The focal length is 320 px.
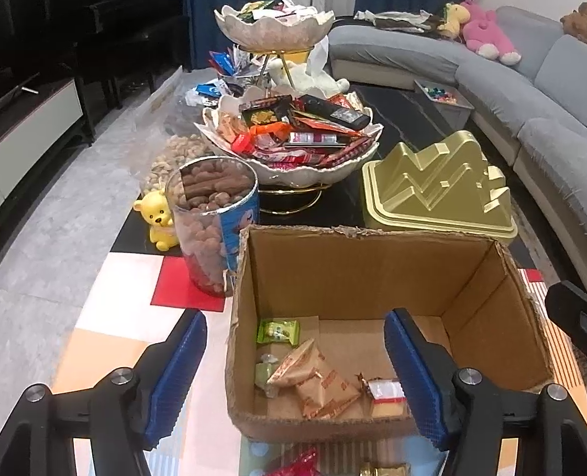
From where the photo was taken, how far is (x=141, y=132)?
400 millimetres

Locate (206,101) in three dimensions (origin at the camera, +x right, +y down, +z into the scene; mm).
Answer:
(-186, -290, 623)

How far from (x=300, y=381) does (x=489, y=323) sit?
0.192 metres

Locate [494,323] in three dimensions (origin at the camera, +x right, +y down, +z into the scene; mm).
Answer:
(192, 83, 258)

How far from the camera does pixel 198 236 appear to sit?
12.40 inches

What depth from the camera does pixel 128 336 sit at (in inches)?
13.39

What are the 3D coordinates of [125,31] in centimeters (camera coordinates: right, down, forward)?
(-91.4, -110.9, 130.0)

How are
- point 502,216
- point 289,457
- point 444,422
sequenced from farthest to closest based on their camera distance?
point 502,216
point 289,457
point 444,422

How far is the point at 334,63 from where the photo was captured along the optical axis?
5.384ft

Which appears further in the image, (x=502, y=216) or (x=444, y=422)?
(x=502, y=216)

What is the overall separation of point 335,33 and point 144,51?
1.120 meters

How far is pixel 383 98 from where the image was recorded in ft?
2.836

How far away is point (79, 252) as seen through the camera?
94.2cm

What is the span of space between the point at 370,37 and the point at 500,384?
182.8 centimetres

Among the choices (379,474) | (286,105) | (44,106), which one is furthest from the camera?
(44,106)

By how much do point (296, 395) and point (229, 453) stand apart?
3.62 inches

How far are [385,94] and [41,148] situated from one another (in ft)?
4.537

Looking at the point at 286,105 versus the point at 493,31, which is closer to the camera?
the point at 286,105

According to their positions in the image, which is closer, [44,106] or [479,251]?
[479,251]

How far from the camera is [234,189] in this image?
1.152 ft

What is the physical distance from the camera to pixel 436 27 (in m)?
1.701

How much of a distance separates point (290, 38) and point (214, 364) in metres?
0.448

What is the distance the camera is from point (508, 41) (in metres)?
1.530
